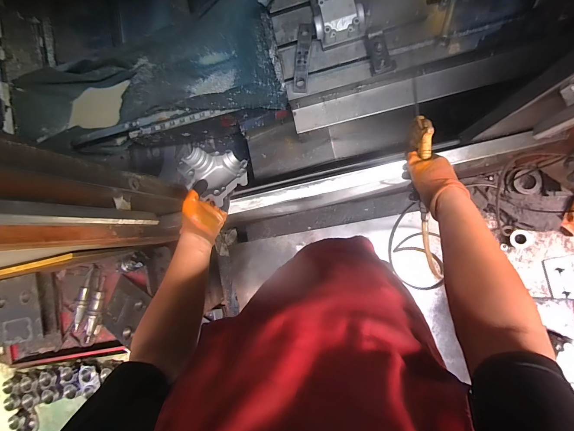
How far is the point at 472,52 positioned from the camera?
80.6 centimetres

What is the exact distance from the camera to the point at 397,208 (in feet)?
4.73

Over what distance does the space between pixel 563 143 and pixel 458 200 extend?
0.68 meters

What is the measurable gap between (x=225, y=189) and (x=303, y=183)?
1.099 feet

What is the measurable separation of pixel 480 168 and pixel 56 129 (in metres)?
2.00

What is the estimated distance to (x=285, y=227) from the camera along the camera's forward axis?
60.00 inches

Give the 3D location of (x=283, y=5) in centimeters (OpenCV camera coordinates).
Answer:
(-1.1, -64.4, 88.2)

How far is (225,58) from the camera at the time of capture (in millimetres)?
1064

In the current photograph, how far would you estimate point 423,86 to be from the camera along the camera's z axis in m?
0.85

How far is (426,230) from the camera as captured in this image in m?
0.56

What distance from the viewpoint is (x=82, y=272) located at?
1245 millimetres

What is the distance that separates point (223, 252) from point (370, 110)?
1225 millimetres

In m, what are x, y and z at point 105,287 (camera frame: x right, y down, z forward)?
(-0.762, 0.302, 1.206)

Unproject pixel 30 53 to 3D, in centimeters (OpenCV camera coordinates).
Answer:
(-115.7, -73.3, 129.8)

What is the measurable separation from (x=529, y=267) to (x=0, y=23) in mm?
2535

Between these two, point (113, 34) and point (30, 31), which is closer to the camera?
point (30, 31)

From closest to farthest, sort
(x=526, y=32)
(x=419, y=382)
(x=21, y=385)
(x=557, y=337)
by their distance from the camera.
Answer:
(x=419, y=382) → (x=526, y=32) → (x=557, y=337) → (x=21, y=385)

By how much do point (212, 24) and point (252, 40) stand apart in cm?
16.1

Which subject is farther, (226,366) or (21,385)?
(21,385)

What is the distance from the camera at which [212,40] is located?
1045mm

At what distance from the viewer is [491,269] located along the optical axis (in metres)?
0.38

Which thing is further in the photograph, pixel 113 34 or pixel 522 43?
pixel 113 34

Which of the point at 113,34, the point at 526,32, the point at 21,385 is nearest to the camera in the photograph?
the point at 526,32
